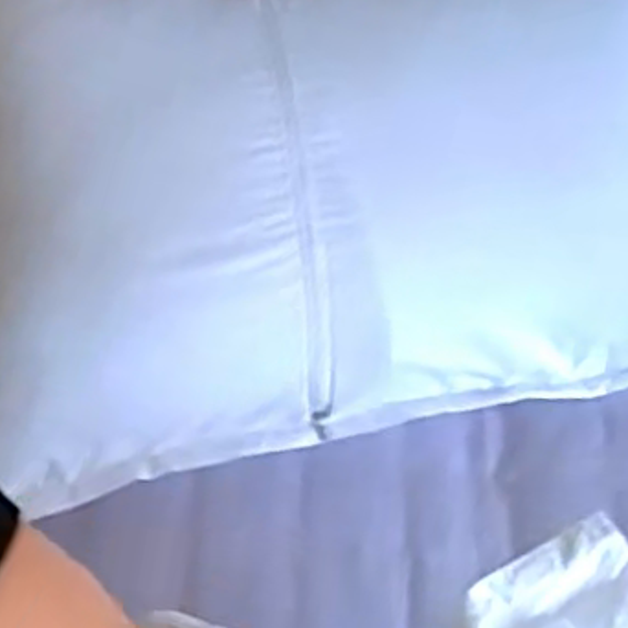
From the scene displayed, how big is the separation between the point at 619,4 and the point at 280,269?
1.054 feet

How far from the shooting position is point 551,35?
75.4 centimetres

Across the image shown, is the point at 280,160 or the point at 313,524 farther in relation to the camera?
the point at 313,524

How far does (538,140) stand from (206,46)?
0.769 ft

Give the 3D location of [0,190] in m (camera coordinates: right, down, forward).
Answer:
(-0.206, -0.082, 0.730)

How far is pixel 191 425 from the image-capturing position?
2.345 ft

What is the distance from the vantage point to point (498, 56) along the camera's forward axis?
746 millimetres

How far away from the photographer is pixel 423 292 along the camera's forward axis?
703mm

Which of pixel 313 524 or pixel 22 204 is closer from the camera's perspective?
pixel 22 204

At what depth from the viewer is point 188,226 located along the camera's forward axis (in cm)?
69.8

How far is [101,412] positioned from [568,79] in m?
0.38

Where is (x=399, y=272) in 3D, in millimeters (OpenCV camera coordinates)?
(54, -27, 697)

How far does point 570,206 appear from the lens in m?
0.70

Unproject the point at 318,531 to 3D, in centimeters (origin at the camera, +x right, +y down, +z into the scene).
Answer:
(0.4, 15.2, 80.1)

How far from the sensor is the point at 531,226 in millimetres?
697

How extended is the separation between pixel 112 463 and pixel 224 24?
11.83 inches

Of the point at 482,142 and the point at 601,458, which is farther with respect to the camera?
the point at 601,458

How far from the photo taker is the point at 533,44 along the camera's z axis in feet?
2.46

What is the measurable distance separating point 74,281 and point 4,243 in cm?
5.8

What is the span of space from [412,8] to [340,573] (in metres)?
0.41

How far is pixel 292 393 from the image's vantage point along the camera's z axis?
28.51 inches
